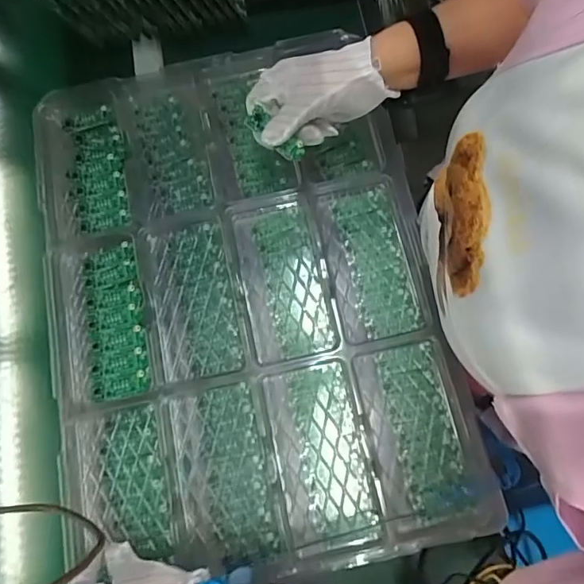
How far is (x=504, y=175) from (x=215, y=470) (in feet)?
1.242

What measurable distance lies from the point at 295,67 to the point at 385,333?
276mm

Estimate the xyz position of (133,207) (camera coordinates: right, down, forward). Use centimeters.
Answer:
(-17.9, -9.6, 52.7)

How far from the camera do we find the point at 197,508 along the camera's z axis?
471 millimetres

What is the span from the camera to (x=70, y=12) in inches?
22.64

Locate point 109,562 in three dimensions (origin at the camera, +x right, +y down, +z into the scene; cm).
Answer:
(-15.8, 23.3, 43.2)

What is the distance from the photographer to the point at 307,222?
53.0 centimetres

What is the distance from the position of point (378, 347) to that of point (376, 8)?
0.970 meters

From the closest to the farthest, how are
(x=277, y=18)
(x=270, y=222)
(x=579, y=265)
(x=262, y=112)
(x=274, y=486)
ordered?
(x=579, y=265) → (x=262, y=112) → (x=274, y=486) → (x=270, y=222) → (x=277, y=18)

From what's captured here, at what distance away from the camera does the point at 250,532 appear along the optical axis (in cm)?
46.7

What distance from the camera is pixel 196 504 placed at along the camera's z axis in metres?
0.472

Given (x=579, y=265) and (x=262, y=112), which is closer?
(x=579, y=265)

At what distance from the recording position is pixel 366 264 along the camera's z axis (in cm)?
51.3

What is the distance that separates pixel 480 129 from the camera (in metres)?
0.268

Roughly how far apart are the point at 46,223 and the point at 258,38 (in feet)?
1.387

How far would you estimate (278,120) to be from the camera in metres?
0.401

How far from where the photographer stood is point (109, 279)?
1.677 ft

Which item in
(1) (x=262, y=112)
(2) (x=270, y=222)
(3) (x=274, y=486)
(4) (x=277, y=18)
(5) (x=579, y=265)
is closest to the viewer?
(5) (x=579, y=265)

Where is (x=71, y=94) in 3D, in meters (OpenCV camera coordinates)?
(-0.261, -0.235, 0.547)

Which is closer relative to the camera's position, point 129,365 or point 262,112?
point 262,112

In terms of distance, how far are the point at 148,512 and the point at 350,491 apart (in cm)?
19.5

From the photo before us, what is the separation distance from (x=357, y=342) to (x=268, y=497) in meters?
0.172

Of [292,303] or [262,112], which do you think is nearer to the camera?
[262,112]
